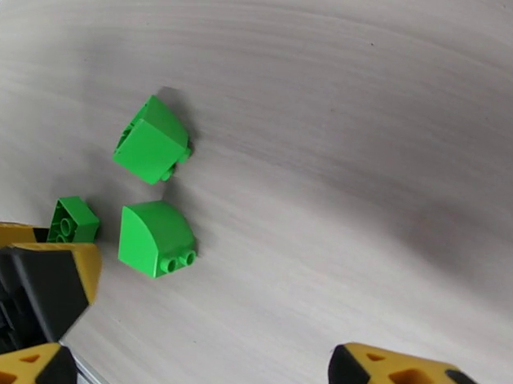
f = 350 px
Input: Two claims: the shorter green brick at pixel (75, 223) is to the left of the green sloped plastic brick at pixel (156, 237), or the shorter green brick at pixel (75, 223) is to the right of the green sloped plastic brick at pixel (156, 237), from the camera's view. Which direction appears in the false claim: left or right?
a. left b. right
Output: b
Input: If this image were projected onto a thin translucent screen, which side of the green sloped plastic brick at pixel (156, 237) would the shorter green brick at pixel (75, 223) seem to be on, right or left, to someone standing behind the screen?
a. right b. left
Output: a
